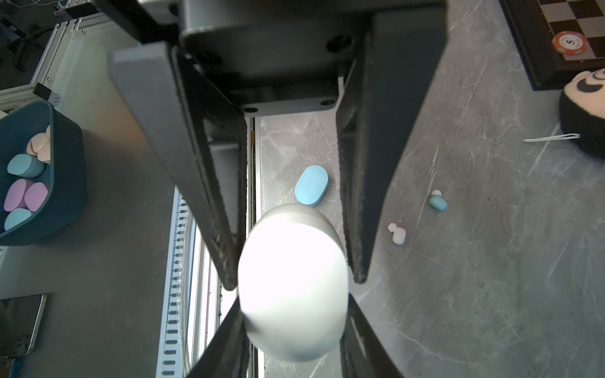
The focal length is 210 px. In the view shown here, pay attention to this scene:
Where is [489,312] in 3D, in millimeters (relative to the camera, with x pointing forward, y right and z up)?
(249, 228, -143)

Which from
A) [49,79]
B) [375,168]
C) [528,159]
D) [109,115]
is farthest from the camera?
[49,79]

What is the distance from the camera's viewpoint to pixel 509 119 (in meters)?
0.319

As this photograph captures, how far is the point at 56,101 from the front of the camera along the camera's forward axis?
1.647 feet

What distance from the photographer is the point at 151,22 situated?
6.7 cm

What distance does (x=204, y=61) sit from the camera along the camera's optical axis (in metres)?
0.067

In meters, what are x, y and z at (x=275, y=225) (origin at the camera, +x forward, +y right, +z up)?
(0.073, -0.007, -0.014)

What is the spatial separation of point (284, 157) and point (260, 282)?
29.3 centimetres

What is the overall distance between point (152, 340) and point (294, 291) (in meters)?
0.346

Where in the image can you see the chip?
[569, 42]

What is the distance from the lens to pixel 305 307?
7.4 centimetres

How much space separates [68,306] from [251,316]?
448 millimetres

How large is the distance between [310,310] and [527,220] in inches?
13.94

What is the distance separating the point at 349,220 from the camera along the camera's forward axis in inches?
3.32

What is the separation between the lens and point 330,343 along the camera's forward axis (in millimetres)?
80

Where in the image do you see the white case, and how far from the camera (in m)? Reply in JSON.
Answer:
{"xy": [291, 278], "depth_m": 0.073}

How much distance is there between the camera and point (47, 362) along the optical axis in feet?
1.016

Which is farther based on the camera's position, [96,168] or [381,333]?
[96,168]

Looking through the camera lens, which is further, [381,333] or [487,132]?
[487,132]
